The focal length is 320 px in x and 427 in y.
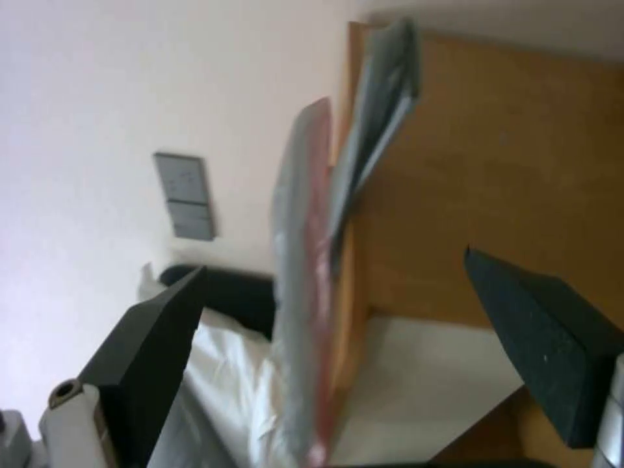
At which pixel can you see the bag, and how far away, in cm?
(295, 274), 26.5 cm

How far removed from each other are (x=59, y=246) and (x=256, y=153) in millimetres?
586

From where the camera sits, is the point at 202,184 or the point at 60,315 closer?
the point at 202,184

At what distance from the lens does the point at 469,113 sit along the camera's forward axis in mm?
339

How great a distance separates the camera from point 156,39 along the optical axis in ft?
1.528

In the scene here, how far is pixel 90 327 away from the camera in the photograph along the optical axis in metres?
1.030

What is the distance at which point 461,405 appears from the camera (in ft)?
0.996

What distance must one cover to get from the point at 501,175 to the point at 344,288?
178mm

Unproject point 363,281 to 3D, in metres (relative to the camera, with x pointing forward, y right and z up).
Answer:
(0.221, 0.035, -0.024)

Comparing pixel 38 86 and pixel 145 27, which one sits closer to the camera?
pixel 145 27

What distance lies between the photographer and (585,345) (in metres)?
0.074

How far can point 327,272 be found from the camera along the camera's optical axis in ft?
0.848

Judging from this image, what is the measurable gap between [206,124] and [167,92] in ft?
0.228

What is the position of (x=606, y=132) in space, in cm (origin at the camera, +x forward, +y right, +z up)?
(34.7, 32.4, 8.5)

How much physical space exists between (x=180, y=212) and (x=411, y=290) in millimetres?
570

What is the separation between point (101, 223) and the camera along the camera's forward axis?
0.718m

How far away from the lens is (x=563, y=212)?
0.277 m

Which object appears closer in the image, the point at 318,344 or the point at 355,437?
the point at 318,344
